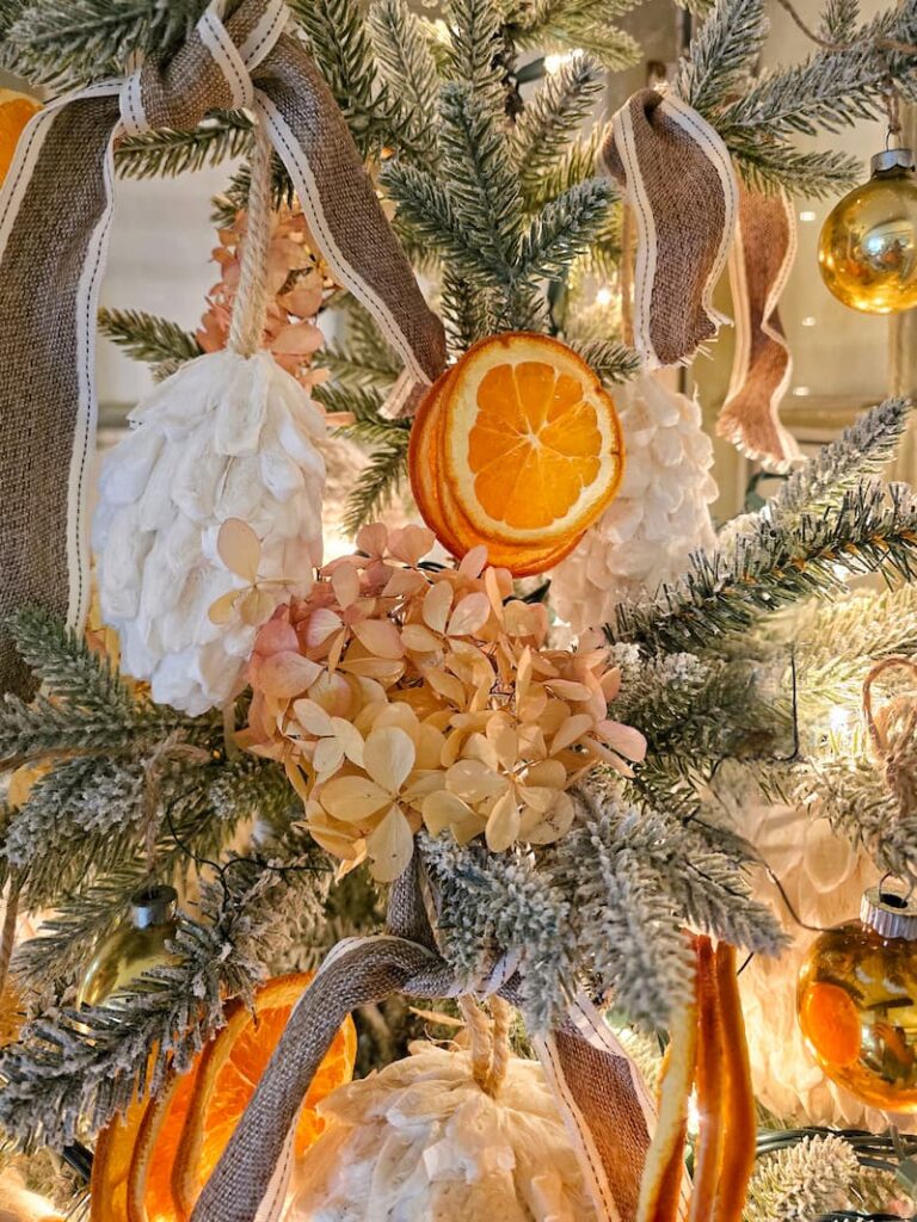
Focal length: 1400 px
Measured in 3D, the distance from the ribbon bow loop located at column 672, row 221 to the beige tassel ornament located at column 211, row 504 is 17 cm.
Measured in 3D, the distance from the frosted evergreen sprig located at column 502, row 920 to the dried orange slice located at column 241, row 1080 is 13 cm.
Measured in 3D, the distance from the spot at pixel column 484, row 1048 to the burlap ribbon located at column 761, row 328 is 30 cm.
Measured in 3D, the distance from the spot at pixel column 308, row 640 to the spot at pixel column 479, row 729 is 5 cm.
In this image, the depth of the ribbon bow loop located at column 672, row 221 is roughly 44 cm.
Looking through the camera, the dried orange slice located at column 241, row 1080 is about 43 cm away.
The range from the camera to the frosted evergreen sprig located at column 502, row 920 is 35 cm.
